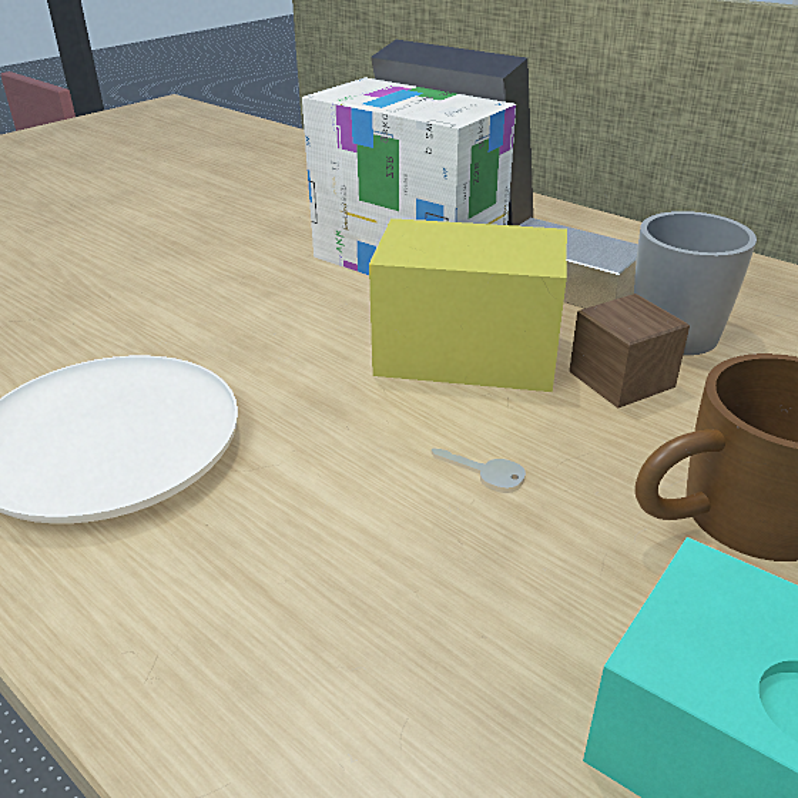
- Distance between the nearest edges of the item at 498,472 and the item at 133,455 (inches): 4.2
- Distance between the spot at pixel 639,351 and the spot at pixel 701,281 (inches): 2.8
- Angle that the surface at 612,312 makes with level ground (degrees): 0
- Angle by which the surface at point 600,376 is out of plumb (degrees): 0
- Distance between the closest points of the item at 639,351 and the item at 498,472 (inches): 3.3
